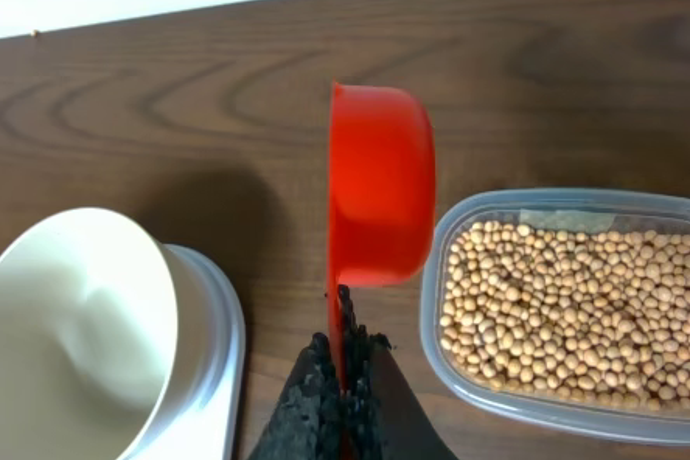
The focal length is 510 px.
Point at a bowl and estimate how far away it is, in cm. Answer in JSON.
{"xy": [555, 209], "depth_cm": 27.5}
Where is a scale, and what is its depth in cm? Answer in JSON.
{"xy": [185, 457], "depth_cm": 34.1}
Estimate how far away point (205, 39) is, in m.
0.477
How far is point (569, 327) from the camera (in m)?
0.265
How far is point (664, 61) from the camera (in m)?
0.345
